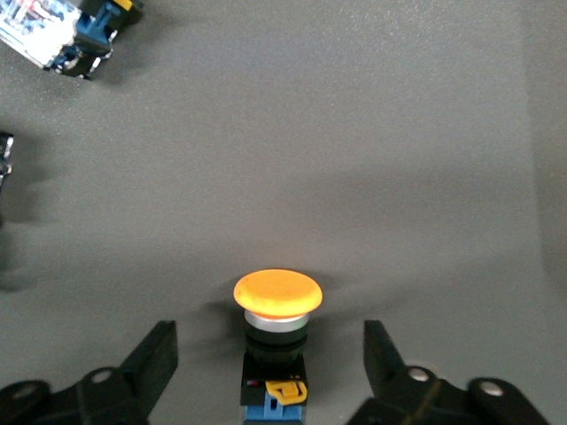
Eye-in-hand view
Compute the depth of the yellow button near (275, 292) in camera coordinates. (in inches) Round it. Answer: around 6 inches
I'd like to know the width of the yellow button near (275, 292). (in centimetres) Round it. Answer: around 4 centimetres
